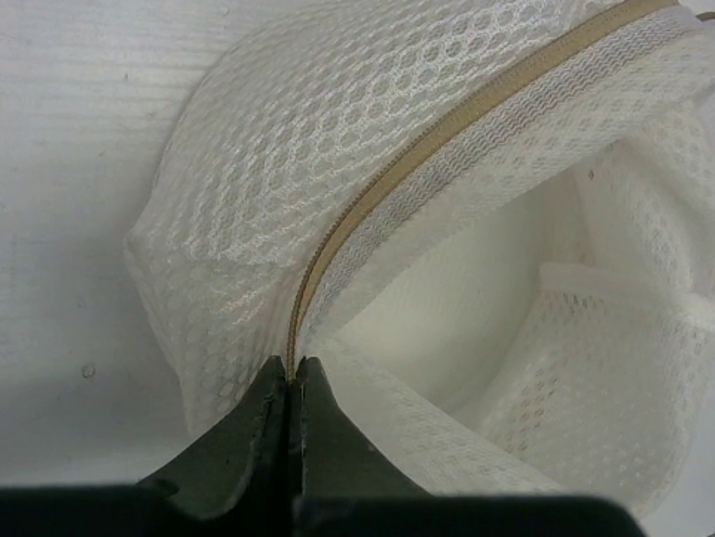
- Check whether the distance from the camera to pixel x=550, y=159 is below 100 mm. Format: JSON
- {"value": false}
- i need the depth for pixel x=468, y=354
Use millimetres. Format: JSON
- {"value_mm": 233}
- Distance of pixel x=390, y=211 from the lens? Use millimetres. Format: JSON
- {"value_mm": 138}
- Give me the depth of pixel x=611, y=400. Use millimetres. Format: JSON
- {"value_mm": 190}
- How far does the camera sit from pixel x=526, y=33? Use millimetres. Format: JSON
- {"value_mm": 136}
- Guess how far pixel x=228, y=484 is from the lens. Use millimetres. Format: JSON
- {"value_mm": 73}
